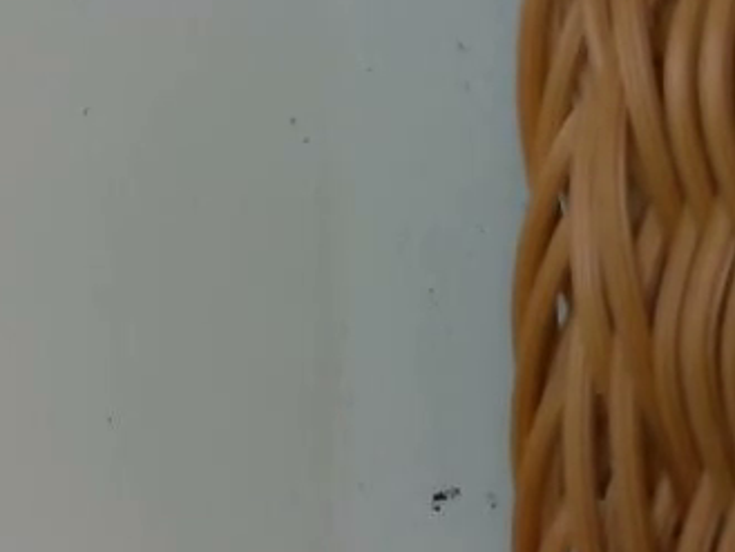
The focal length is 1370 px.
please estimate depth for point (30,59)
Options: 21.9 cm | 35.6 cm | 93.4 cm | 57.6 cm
21.9 cm
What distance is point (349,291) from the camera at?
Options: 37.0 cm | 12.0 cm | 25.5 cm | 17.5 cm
25.5 cm
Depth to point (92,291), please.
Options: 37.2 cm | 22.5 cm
22.5 cm
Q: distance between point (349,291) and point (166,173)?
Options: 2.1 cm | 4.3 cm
4.3 cm
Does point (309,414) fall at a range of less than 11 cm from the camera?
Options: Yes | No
No
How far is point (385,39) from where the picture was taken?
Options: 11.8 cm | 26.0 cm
26.0 cm
